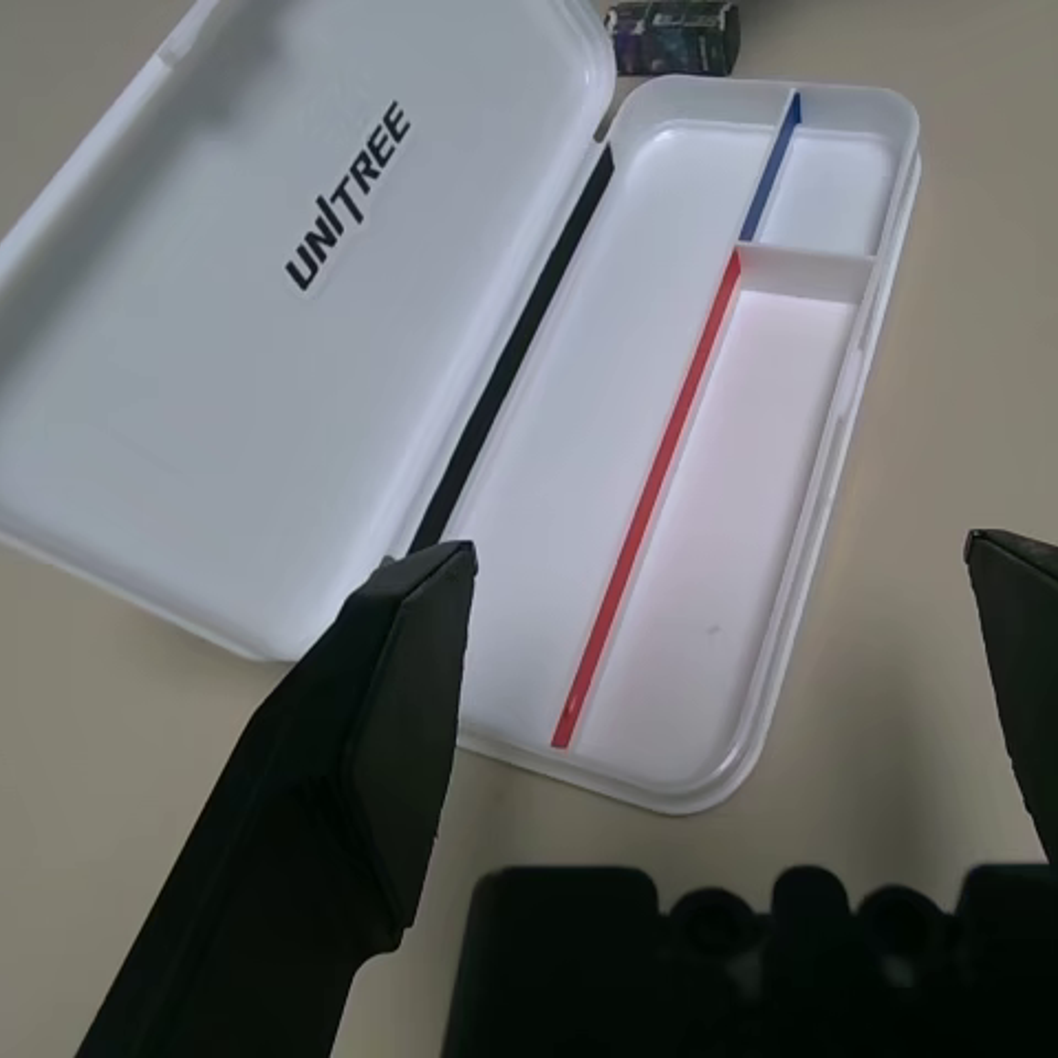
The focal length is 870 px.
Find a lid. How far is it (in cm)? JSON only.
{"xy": [223, 351], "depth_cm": 16.9}
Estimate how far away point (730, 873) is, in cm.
16.6
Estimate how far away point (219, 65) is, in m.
0.169
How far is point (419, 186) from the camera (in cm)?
20.7
